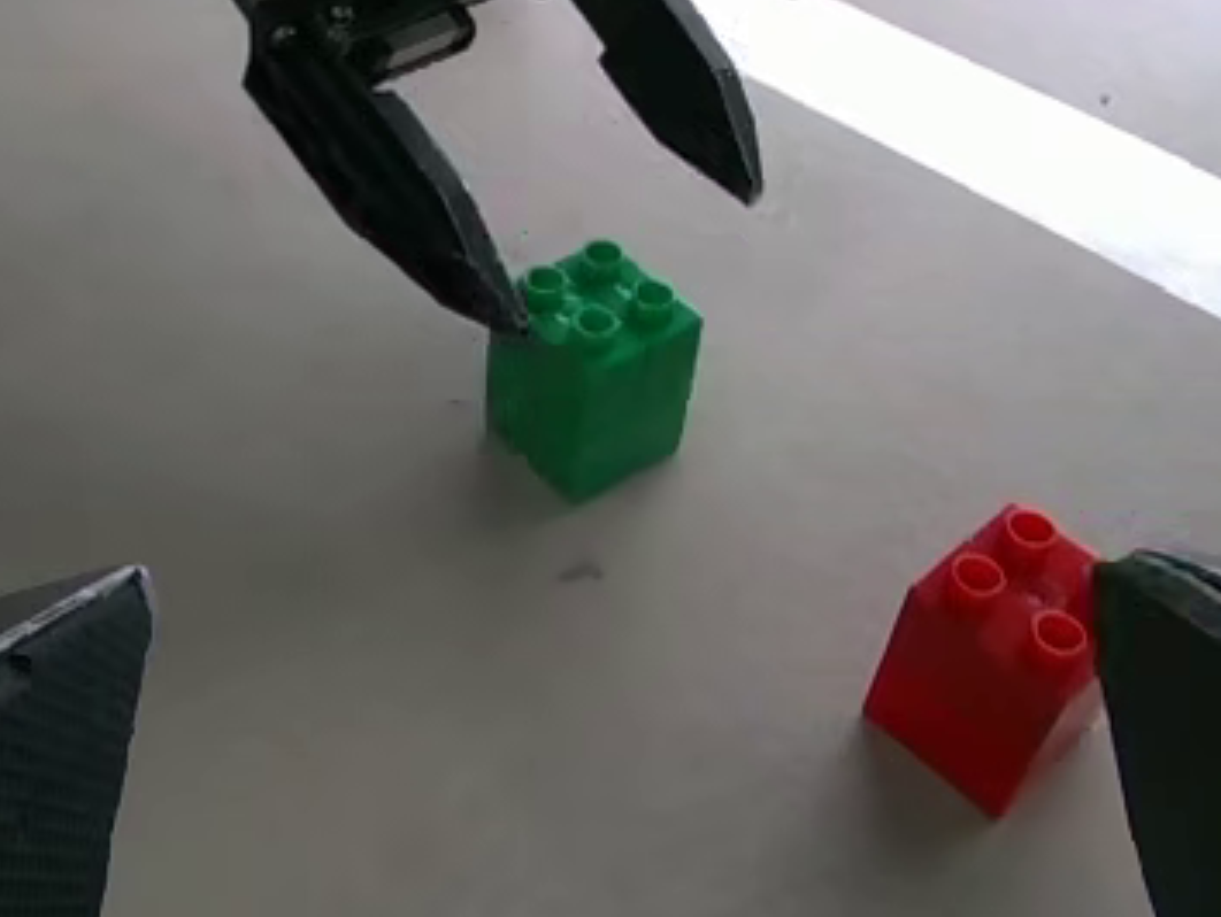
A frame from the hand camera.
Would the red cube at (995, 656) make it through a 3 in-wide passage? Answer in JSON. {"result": true}
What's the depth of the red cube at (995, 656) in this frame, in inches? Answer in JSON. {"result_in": 8.4}
